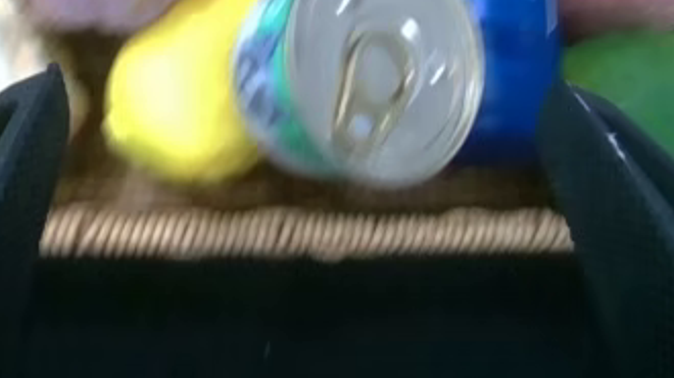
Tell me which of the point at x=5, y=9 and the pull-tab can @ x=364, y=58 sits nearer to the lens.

The pull-tab can @ x=364, y=58

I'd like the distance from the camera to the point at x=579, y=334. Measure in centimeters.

27.3 cm

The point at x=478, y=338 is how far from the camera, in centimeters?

26.5 cm

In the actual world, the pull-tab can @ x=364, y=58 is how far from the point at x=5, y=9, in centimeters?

11.7 cm

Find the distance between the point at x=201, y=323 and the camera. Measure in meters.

0.244 m

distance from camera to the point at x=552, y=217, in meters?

0.204 m

